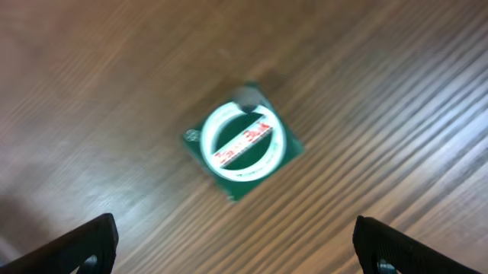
1. How wide does the hand have to open to take the green Zam-Buk box, in cm?
About 6.3 cm across.
2. Work out how far the green Zam-Buk box is from the camera's viewpoint. Give it in cm.
I'd estimate 17.1 cm.
